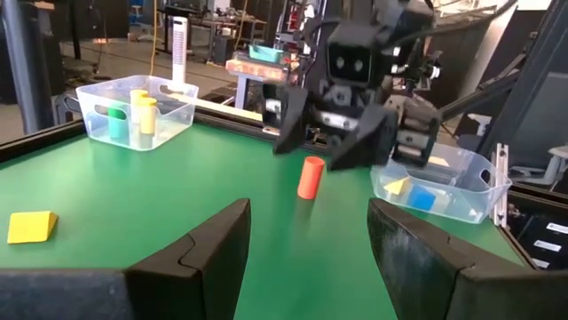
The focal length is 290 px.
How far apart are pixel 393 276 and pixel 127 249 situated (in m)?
0.29

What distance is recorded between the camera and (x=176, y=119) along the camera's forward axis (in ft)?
1.77

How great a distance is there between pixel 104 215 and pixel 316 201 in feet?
0.92

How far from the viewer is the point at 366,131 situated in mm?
240

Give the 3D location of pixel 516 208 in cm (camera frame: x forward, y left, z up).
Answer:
(57.3, -46.5, -9.3)

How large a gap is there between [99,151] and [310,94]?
0.37m

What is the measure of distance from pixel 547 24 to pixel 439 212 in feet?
1.11

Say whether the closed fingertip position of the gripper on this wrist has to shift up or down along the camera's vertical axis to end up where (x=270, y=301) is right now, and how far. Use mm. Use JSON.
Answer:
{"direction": "down", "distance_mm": 112}

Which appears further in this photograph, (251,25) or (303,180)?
(251,25)

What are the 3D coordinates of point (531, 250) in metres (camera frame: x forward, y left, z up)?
(0.583, -0.502, -0.180)

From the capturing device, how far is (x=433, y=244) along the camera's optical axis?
0.226ft

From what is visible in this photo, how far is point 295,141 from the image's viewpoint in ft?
0.89

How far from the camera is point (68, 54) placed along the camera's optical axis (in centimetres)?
353.3

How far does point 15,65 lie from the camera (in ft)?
4.71

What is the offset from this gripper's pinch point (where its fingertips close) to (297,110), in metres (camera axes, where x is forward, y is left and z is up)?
(0.158, -0.001, 0.067)

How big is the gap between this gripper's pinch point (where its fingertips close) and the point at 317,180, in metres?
0.33

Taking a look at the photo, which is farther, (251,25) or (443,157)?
(251,25)

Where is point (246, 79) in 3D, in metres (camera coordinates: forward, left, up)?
(1.644, 0.226, 0.473)

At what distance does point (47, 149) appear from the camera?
43.9cm

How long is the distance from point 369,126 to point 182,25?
12.268 feet

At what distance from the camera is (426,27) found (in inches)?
11.01

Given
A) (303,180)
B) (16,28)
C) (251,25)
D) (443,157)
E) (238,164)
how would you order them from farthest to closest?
(251,25) → (16,28) → (443,157) → (238,164) → (303,180)

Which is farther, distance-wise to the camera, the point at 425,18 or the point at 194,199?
the point at 194,199

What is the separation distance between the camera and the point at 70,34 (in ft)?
10.93

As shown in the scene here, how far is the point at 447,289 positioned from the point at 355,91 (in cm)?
23.3

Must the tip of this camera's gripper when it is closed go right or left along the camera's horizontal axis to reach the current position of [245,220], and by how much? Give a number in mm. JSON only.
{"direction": "left", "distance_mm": 23}

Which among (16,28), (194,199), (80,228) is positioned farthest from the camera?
(16,28)
